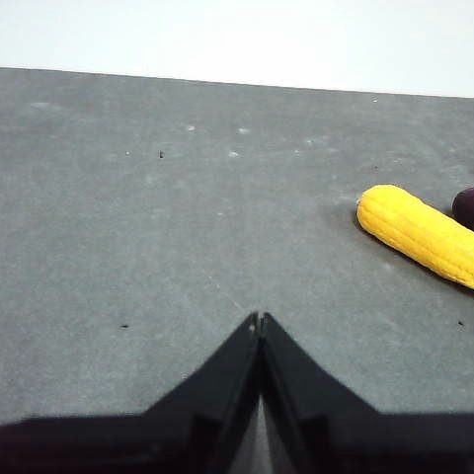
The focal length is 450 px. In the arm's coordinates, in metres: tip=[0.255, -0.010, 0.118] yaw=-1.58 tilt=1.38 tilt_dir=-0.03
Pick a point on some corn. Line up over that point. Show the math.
Corn: at (434, 240)
Spot straight below the gripper: below the image
Error right in the image ≈ 0.137 m
Error up in the image ≈ 0.182 m
Image right, in the arm's axes = (cos(yaw), sin(yaw)) = (cos(-1.58), sin(-1.58)) = (-0.009, -1.000)
Image up, in the arm's axes = (-sin(yaw), cos(yaw)) = (1.000, -0.009)
Move = error right · image right + error up · image up = 0.137 · (-0.009, -1.000) + 0.182 · (1.000, -0.009) = (0.181, -0.139) m
Target = tip + move = (0.255, -0.010) + (0.181, -0.139) = (0.436, -0.149) m
Length of the move = √(0.181² + (-0.139)²) = 0.228 m
Lined up already (within 0.02 m)? 0.228 ≥ 0.02, so no
